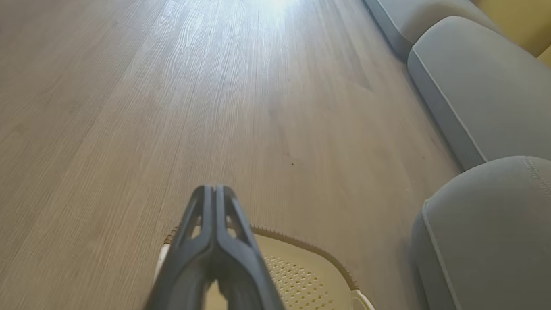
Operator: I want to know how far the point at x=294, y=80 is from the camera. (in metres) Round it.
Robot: 1.20 metres
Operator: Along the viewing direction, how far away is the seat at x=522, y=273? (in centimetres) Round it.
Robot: 58 centimetres
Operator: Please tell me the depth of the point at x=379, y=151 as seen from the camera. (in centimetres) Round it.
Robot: 115 centimetres
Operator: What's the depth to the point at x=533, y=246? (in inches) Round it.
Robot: 23 inches
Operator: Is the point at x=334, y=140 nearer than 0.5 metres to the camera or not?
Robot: No
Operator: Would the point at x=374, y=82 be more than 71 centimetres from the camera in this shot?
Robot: Yes
